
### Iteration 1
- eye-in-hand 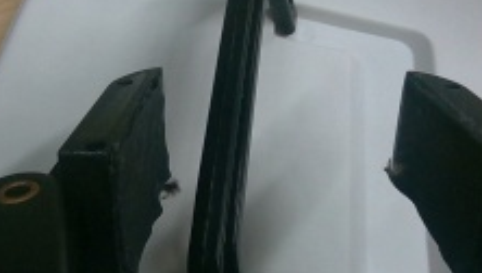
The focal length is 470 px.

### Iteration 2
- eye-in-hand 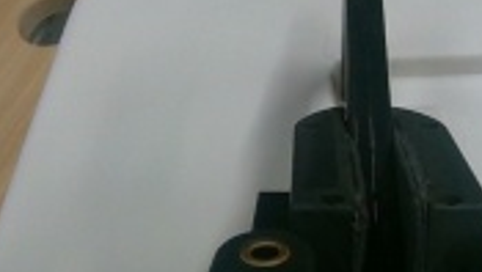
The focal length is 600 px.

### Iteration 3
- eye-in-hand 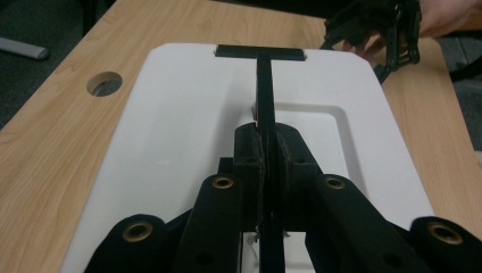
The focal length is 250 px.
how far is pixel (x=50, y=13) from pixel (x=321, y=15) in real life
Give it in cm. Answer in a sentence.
Pixel (x=321, y=15) and pixel (x=50, y=13) are 171.6 centimeters apart.

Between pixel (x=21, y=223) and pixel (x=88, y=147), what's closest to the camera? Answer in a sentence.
Of pixel (x=21, y=223) and pixel (x=88, y=147), the shallower in depth is pixel (x=21, y=223).

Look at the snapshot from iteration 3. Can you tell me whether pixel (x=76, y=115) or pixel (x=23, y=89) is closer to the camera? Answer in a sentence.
Of pixel (x=76, y=115) and pixel (x=23, y=89), the lower depth value goes to pixel (x=76, y=115).

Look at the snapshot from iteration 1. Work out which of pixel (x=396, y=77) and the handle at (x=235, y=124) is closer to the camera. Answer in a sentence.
Of pixel (x=396, y=77) and the handle at (x=235, y=124), the lower depth value goes to the handle at (x=235, y=124).

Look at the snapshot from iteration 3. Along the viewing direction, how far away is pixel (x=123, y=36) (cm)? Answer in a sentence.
Pixel (x=123, y=36) is at a depth of 41.8 centimeters.

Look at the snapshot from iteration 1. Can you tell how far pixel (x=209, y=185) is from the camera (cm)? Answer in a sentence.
As far as I can tell, pixel (x=209, y=185) is 9.1 centimeters from the camera.

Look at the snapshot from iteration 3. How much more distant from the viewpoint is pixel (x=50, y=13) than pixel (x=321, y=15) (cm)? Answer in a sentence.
Compared with pixel (x=321, y=15), pixel (x=50, y=13) is farther from the lens by 98.5 centimeters.

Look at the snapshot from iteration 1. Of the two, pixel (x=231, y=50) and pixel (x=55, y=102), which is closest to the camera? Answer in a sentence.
When pixel (x=231, y=50) and pixel (x=55, y=102) are compared by distance to the camera, the closer is pixel (x=231, y=50).

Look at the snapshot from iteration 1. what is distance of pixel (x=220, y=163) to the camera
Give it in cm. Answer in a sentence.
The range from the camera to pixel (x=220, y=163) is 9.3 centimeters.

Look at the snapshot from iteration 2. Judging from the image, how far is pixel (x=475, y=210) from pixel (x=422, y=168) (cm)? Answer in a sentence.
From pixel (x=475, y=210) to pixel (x=422, y=168) it is 1.2 centimeters.

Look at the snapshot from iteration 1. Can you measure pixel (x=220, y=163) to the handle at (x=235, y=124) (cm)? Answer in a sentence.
A straight line from pixel (x=220, y=163) to the handle at (x=235, y=124) would be 1.0 centimeters long.

